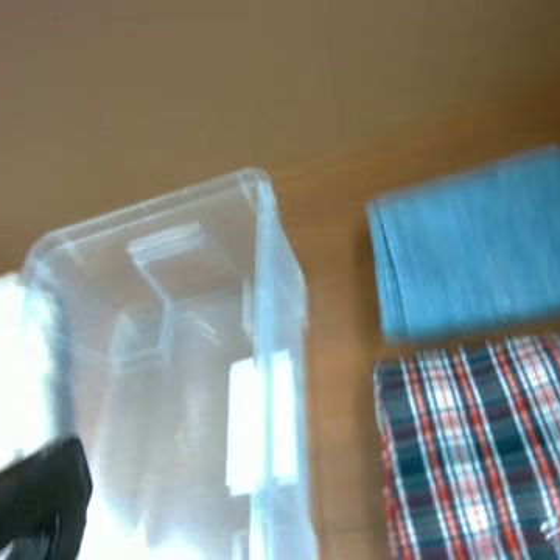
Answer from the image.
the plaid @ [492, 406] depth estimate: 38.9 centimeters
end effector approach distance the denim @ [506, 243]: 37.8 centimeters
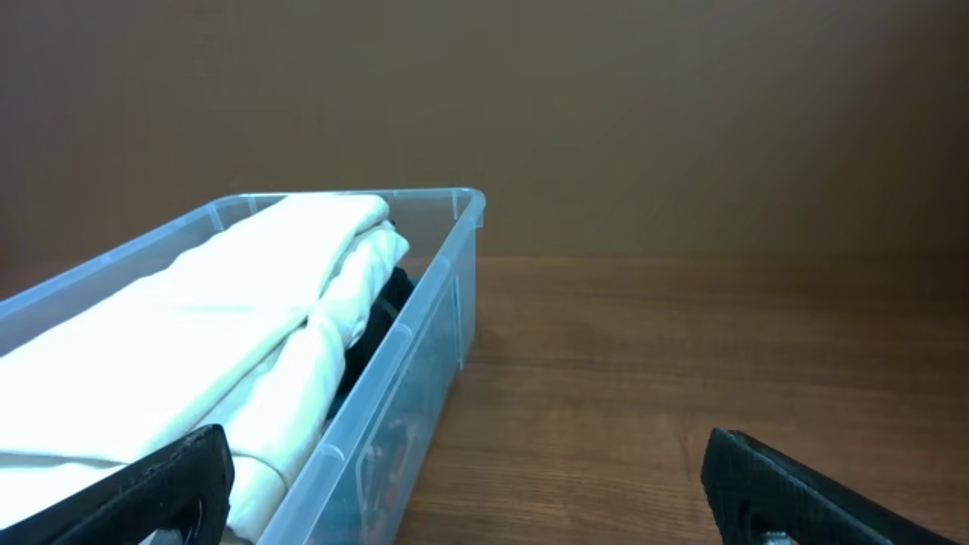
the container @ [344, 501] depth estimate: 17.8 centimeters
